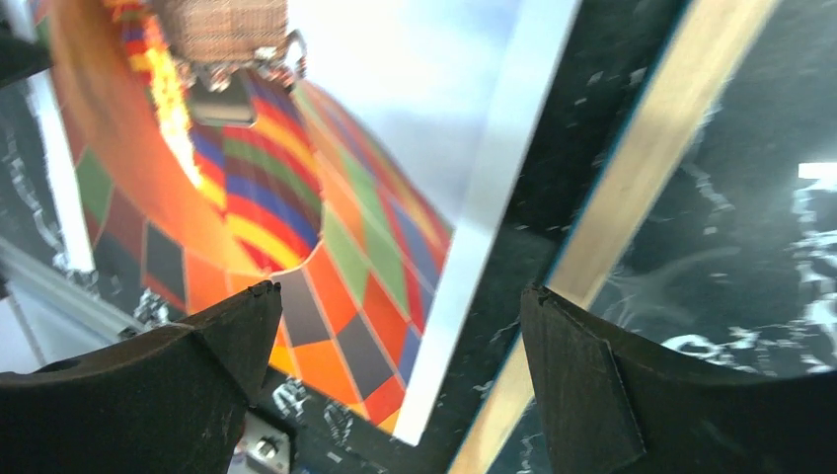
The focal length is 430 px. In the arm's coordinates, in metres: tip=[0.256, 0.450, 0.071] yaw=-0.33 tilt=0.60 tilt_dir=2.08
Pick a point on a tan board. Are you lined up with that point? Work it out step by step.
Tan board: pixel (722, 24)
Going straight down, the gripper lands at: (452, 232)
Error right in the image ~ 0.079 m
Error up in the image ~ 0.084 m
Image right, in the arm's axes = (cos(yaw), sin(yaw)) = (cos(-0.33), sin(-0.33)) = (0.946, -0.324)
Image up, in the arm's axes = (-sin(yaw), cos(yaw)) = (0.324, 0.946)
Move = error right * image right + error up * image up = 0.079 * (0.946, -0.324) + 0.084 * (0.324, 0.946) = (0.102, 0.054) m
Target = tip + move = (0.256, 0.450) + (0.102, 0.054) = (0.358, 0.504) m
Distance to move = sqrt(0.102**2 + 0.054**2) = 0.115 m
Lined up (within 0.02 m)? 0.115 >= 0.02, so no
